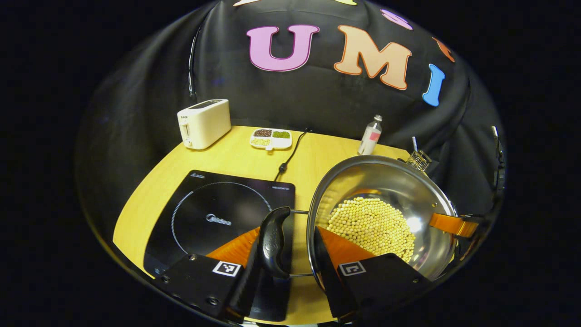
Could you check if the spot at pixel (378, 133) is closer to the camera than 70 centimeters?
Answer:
Yes.
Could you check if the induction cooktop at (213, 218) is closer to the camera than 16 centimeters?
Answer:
No.
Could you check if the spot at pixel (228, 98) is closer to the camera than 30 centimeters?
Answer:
No.
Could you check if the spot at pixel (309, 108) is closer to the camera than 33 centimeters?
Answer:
No.
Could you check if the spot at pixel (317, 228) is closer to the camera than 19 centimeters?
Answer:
Yes.
